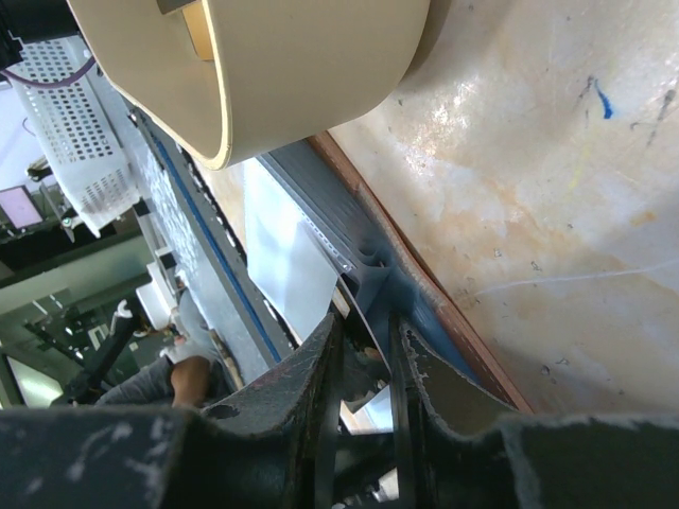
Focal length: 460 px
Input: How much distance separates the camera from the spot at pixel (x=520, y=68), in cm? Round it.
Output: In this image, the depth of the spot at pixel (x=520, y=68) is roughly 7 centimeters.
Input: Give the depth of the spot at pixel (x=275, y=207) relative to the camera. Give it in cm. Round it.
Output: Measured from the camera, the spot at pixel (x=275, y=207) is 15 centimeters away.
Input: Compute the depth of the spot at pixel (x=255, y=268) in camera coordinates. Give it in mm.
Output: Looking through the camera, the spot at pixel (x=255, y=268) is about 205 millimeters away.
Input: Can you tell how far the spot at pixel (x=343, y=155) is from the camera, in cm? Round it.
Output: From the viewpoint of this photo, the spot at pixel (x=343, y=155) is 14 centimeters away.
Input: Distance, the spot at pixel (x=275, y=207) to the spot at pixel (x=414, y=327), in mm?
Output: A string stretched from the spot at pixel (x=275, y=207) to the spot at pixel (x=414, y=327) would measure 58 millimeters.
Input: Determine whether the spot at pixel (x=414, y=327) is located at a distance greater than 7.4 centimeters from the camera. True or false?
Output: true
